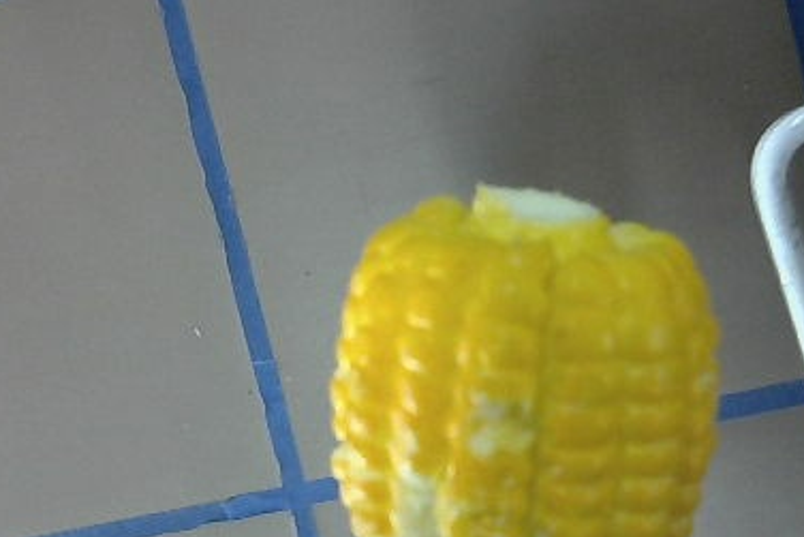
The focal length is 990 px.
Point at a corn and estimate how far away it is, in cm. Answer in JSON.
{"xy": [527, 386], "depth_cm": 11.0}
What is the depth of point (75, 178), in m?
0.425
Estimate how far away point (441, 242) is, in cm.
12.1
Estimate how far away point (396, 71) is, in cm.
40.1
